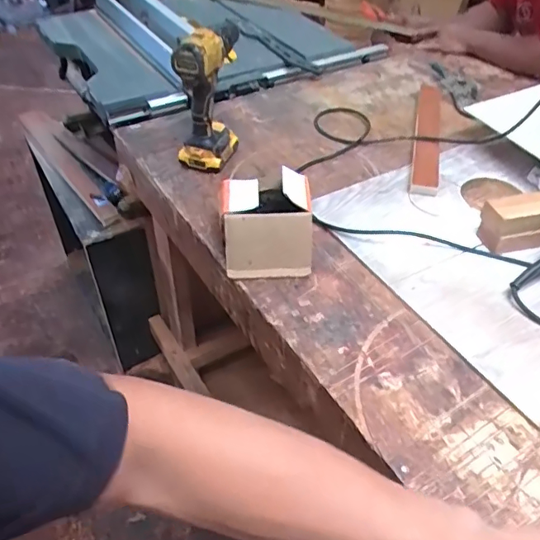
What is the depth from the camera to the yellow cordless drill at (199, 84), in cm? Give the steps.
Edge pixels: (204, 27), (203, 171)
Physical span across the line of sight ≈ 25.2 cm
Apparent span = √((204 - 203)² + (171 - 27)²) = 144 px
Focal length ≈ 520 px
Distance = focal length × physical span / apparent span = 520 × 25.2 / 144 = 91.0 cm
